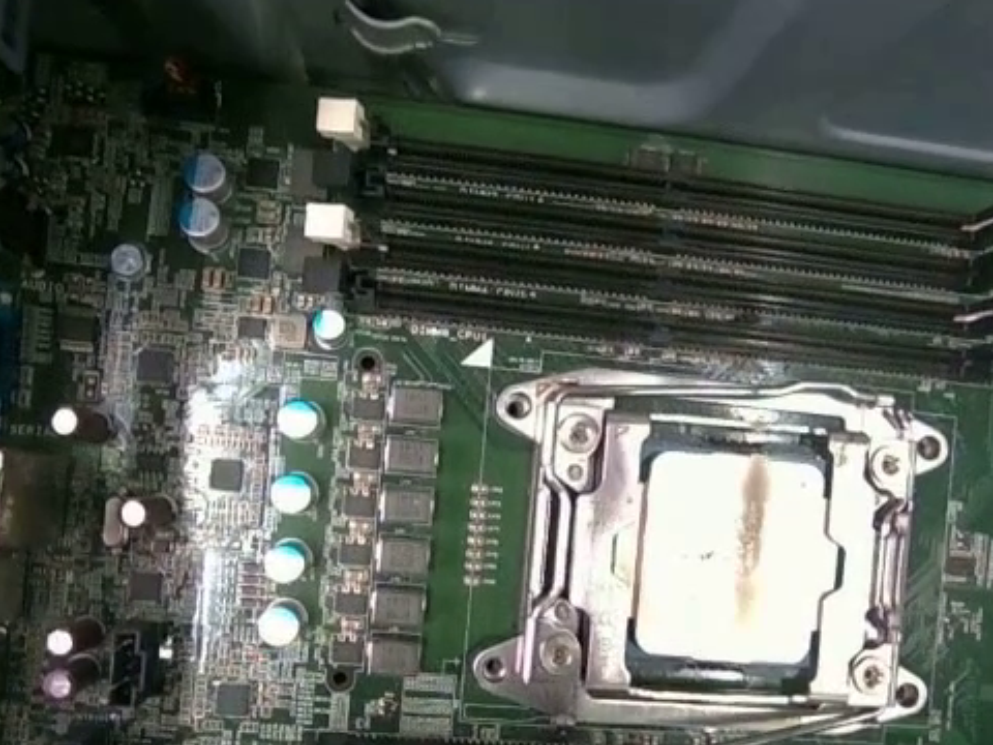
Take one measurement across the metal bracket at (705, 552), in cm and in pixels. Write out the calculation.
Real size ≈ 8.3 cm
Opposite edges: (535, 540), (907, 567)
Size in the image = √((907 - 535)² + (567 - 540)²) = 373 px
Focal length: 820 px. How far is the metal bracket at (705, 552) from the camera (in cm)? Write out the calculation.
Depth = focal length · real size / size in the image = 820 · 8.3 / 373 = 18.2 cm
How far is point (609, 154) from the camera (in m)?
0.18
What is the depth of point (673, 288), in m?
0.18
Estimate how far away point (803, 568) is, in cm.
17.6
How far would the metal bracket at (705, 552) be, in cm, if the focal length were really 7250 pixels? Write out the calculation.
Depth = focal length · real size / size in the image = 7250 · 8.3 / 373 = 161.3 cm
